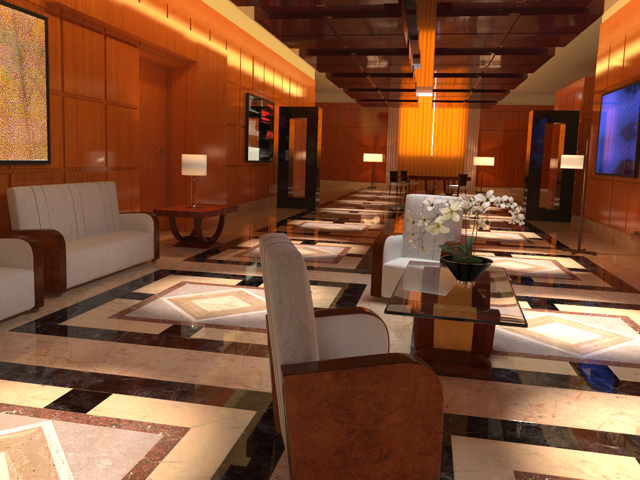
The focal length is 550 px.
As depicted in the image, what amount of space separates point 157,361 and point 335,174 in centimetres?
2201

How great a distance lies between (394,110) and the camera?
24211 mm

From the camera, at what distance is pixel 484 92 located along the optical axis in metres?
15.9

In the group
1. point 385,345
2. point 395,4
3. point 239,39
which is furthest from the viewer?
point 239,39

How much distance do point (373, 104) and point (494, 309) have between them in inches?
703

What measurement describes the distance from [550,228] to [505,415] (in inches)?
364

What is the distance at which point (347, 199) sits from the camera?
680 inches

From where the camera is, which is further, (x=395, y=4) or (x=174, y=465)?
(x=395, y=4)

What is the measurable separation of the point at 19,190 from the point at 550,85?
19.7 m

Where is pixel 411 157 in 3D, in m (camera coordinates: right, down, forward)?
(4.03, -2.67, 24.40)

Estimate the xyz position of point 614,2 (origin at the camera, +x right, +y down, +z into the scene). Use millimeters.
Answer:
(5213, -3815, 9796)

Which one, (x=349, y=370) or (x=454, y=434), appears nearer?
(x=349, y=370)

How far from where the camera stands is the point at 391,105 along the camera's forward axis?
2074 centimetres

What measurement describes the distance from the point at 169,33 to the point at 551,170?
1317cm

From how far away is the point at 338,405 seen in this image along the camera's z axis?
187 centimetres

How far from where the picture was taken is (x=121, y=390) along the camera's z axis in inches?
118

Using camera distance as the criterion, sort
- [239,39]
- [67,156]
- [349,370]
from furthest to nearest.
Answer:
1. [239,39]
2. [67,156]
3. [349,370]

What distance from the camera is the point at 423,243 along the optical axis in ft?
17.0

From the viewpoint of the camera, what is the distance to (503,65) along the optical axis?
11.4 m

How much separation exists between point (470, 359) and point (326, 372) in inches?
72.4

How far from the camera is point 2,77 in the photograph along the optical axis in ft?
16.3

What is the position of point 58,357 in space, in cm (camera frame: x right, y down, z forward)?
(-163, 87, 345)
